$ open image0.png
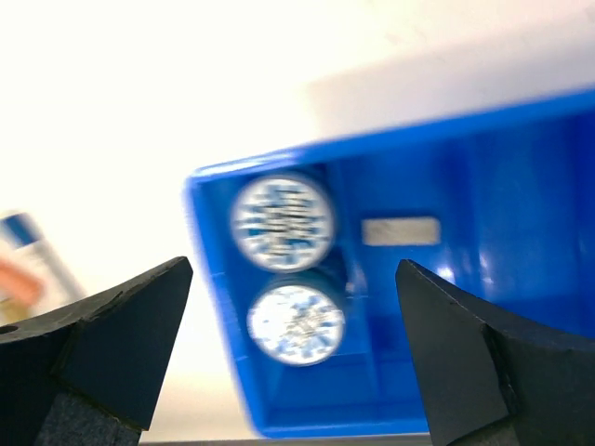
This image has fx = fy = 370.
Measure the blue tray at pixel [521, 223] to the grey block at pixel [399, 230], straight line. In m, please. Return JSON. {"estimate_m": 0.091}
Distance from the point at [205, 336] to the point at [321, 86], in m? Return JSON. {"estimate_m": 0.250}
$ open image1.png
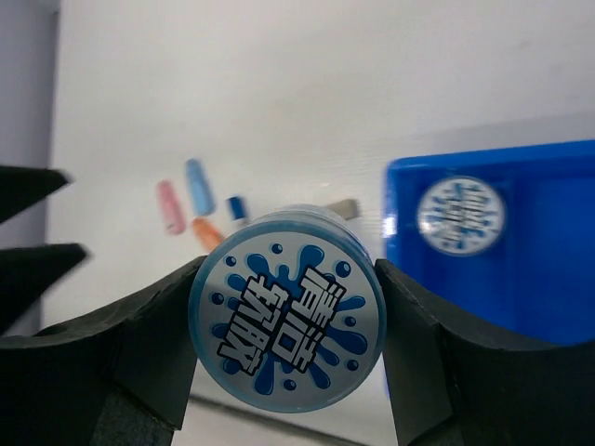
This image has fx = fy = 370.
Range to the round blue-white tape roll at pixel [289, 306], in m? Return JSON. {"estimate_m": 0.112}
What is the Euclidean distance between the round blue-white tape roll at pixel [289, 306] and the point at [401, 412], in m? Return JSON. {"estimate_m": 0.043}
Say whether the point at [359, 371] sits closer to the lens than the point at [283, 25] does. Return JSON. {"estimate": true}
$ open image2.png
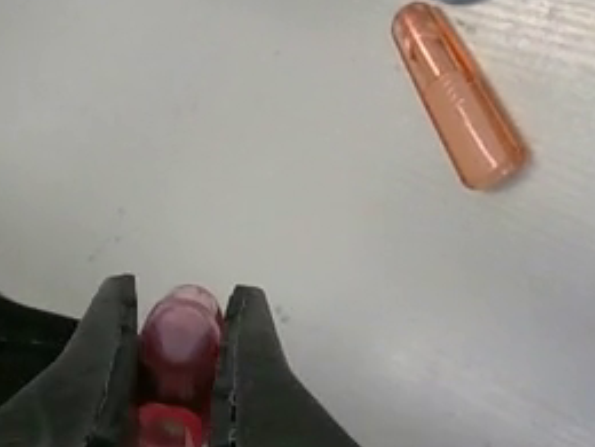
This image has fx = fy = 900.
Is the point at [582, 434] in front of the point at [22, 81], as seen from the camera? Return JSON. {"estimate": true}
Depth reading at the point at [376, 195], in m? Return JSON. {"estimate_m": 0.409}
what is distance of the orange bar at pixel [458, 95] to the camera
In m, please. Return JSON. {"estimate_m": 0.371}
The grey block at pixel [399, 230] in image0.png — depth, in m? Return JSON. {"estimate_m": 0.278}
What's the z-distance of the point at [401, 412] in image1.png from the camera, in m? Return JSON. {"estimate_m": 0.103}
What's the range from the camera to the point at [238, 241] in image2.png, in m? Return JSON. {"estimate_m": 0.453}
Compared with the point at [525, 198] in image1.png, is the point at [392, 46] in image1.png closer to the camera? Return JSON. {"estimate": false}
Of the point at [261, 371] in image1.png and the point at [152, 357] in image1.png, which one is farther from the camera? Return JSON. {"estimate": "point at [261, 371] in image1.png"}
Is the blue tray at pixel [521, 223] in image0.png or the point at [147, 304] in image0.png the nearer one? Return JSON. {"estimate": "point at [147, 304] in image0.png"}
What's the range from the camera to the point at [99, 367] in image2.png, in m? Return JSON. {"estimate_m": 0.103}
